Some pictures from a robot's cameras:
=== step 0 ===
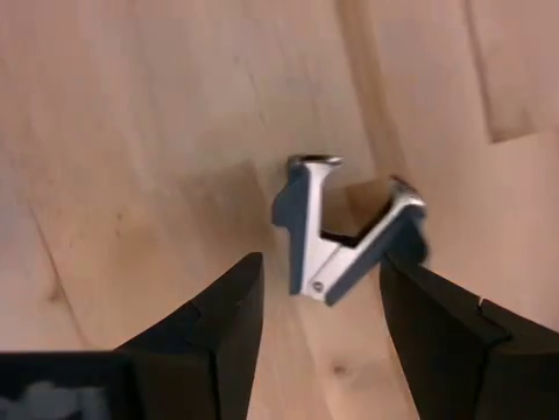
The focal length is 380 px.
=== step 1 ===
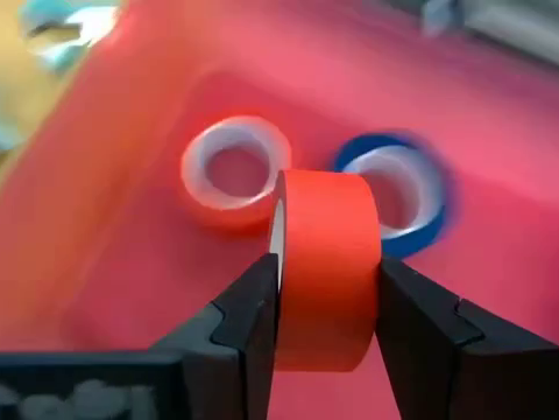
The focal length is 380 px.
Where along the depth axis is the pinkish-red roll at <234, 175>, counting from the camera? Around 7.6 in.
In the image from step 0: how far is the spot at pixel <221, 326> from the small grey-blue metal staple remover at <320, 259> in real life Around 2.6 in.
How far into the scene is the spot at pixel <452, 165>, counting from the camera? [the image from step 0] Around 5.6 in.
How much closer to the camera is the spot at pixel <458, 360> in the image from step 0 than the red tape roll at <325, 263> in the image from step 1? 1.1 in.
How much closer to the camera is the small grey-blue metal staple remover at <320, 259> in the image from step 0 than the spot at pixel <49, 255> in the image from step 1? 1.9 in.
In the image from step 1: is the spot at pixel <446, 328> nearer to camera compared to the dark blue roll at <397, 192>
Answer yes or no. Yes.
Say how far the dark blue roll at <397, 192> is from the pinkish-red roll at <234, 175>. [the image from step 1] Around 3.3 in.
